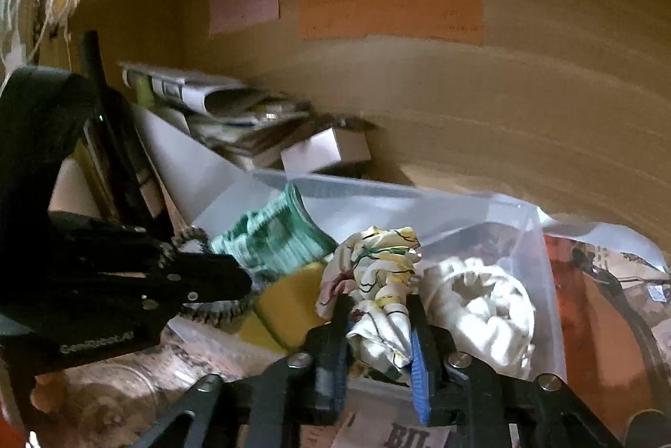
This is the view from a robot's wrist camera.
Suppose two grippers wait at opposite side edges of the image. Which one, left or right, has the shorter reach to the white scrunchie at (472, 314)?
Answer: right
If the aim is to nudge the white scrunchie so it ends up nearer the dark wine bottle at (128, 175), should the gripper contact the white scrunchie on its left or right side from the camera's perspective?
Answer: right
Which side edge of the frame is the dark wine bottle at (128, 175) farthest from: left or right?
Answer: right
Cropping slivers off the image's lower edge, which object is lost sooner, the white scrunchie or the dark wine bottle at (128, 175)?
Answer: the white scrunchie
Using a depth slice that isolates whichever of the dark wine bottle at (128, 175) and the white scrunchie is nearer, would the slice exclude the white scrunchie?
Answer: no
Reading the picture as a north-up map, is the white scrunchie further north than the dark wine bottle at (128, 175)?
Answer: no
